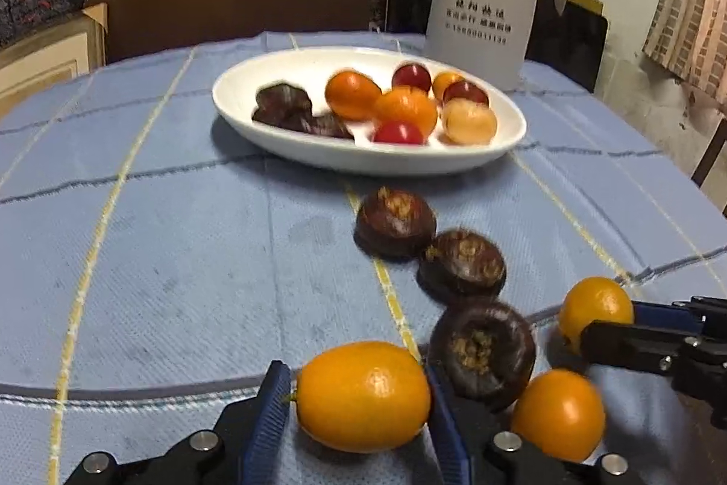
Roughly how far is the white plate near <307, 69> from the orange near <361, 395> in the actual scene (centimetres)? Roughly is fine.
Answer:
35 cm.
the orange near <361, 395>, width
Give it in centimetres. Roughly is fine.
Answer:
4 cm.
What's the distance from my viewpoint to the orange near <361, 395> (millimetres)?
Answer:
98 mm.
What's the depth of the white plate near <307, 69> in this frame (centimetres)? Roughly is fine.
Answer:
34 cm.
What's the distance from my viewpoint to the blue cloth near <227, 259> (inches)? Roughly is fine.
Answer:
7 in.
